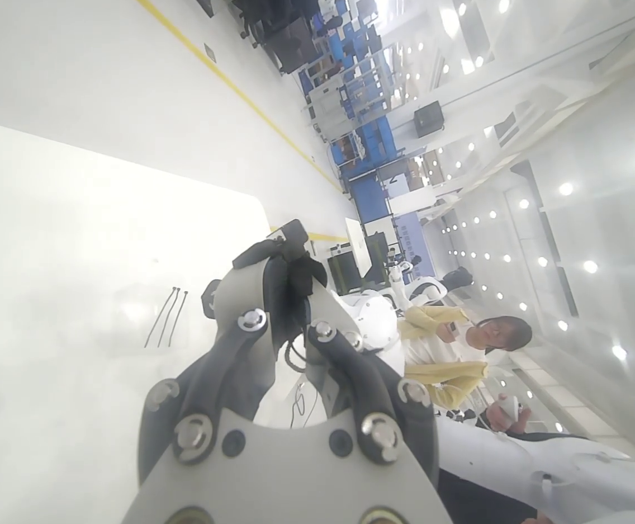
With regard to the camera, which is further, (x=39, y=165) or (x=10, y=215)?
(x=39, y=165)

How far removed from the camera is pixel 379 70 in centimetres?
532.8

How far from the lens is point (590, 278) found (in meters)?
4.74

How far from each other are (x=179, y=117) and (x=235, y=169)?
556mm

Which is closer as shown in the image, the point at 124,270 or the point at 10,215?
the point at 10,215

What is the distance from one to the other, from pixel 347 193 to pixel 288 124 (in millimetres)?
2976

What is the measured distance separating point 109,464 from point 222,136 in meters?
2.23

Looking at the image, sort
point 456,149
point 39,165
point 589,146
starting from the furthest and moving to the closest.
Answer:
point 456,149, point 589,146, point 39,165

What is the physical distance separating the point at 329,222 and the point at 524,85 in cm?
454.8

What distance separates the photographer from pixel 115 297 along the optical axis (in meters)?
0.34

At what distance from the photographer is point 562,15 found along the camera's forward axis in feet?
14.82

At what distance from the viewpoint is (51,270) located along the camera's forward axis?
274 mm

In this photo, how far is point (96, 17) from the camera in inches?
47.08

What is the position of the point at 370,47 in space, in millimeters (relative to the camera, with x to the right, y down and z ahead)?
(1067, -4520, 5459)

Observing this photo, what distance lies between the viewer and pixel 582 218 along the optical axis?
471.8 cm

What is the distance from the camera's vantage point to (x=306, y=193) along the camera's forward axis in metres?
3.66

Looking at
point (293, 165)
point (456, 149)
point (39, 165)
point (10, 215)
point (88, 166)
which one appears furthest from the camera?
point (456, 149)

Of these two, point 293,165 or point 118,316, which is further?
point 293,165

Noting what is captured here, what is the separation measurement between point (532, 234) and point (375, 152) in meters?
3.83

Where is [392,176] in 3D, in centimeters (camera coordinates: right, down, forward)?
(177.9, -208.1, 636.3)

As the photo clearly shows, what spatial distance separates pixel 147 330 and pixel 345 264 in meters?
2.48

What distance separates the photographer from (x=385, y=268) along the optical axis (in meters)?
2.94

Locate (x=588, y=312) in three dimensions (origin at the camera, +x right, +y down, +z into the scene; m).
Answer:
(4.684, 0.885, 4.832)
